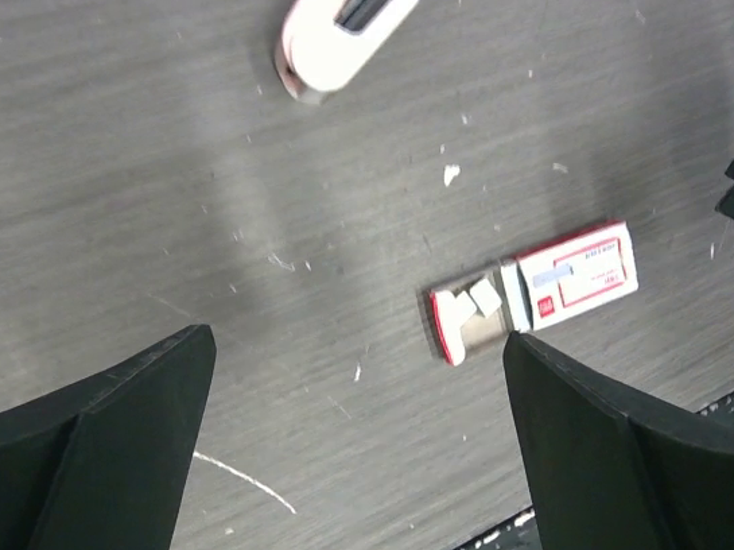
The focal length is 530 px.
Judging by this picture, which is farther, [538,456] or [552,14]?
[552,14]

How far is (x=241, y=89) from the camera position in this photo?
8.78 inches

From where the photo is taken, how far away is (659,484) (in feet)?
0.235

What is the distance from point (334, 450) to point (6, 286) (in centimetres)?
15.7

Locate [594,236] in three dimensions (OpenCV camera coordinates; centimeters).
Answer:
(12.0, -2.0, 27.7)

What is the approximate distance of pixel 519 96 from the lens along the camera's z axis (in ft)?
0.874

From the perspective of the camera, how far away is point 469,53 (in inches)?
10.04

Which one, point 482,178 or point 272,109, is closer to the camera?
point 272,109

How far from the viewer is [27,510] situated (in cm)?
6.7

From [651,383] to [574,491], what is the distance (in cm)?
25.5

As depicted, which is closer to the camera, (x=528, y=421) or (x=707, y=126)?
(x=528, y=421)

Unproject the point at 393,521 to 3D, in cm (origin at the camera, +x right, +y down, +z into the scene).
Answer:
(1.4, 12.6, 26.9)

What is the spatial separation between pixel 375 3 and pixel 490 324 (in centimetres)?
16.3

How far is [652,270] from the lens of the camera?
307 millimetres

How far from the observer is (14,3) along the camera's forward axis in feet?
0.635

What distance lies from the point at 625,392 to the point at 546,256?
0.180 m

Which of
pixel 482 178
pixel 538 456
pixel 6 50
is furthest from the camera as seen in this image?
pixel 482 178

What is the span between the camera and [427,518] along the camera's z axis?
27.6cm

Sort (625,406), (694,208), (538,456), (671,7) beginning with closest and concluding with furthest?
(625,406)
(538,456)
(671,7)
(694,208)

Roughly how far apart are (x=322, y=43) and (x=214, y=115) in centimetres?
5.4

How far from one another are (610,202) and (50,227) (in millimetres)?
275

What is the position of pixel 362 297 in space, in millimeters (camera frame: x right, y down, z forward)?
(-2, 11, 251)

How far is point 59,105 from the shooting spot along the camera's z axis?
20.2 cm
